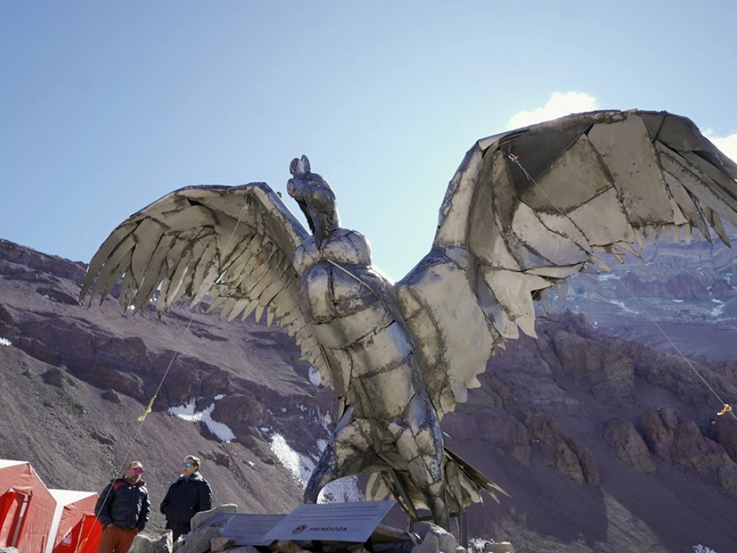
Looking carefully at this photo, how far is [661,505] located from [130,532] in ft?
143

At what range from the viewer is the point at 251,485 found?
119ft

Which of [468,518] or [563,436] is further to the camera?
[563,436]

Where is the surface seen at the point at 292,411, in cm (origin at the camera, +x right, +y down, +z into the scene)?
(-497, 882, 4586)

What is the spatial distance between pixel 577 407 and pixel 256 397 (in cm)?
2568

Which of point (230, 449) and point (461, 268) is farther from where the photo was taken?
point (230, 449)

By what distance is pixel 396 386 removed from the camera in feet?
20.6

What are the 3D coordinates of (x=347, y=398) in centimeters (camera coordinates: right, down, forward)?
(-19, 114, 655)

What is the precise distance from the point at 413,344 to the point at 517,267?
4.36 feet

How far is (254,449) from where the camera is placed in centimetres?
4046

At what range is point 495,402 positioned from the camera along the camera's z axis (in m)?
52.9

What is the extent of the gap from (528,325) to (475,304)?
0.57m

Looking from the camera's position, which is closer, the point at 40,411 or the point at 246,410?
the point at 40,411

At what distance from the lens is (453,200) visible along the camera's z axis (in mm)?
6486

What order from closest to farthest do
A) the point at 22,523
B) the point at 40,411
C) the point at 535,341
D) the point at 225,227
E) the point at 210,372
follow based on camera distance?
the point at 225,227 < the point at 22,523 < the point at 40,411 < the point at 210,372 < the point at 535,341

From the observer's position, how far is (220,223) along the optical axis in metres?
8.08

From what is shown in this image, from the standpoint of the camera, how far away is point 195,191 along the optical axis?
7.37 meters

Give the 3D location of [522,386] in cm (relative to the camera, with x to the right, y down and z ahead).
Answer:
(1225, 874, 5559)

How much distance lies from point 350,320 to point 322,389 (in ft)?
148

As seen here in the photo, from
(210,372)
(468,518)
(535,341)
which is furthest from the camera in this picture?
(535,341)

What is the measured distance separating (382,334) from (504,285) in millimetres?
1572

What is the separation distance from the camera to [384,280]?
6541 millimetres

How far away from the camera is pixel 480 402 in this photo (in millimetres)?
52371
